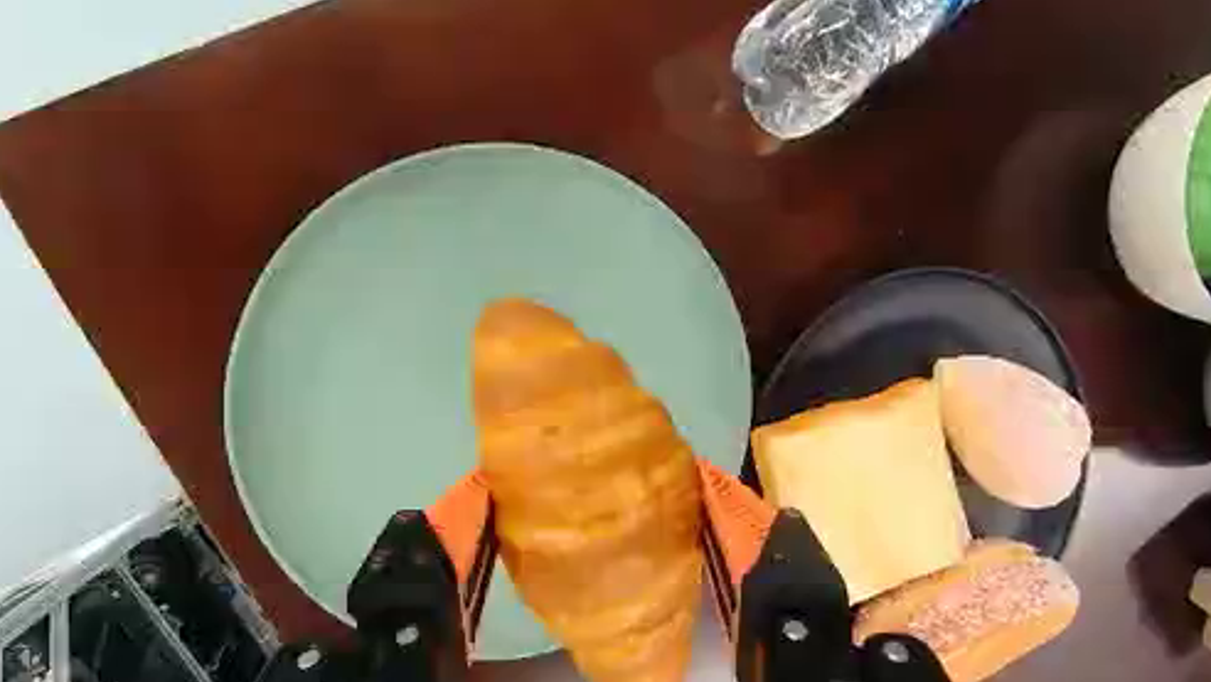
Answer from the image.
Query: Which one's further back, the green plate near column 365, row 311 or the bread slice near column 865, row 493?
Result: the bread slice
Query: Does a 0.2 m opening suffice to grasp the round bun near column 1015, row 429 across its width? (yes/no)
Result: yes
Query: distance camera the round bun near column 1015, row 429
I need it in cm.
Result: about 33 cm
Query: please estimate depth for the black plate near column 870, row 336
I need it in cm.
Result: about 36 cm
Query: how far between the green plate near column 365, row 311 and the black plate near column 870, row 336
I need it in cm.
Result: about 28 cm
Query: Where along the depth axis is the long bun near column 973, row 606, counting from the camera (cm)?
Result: about 33 cm
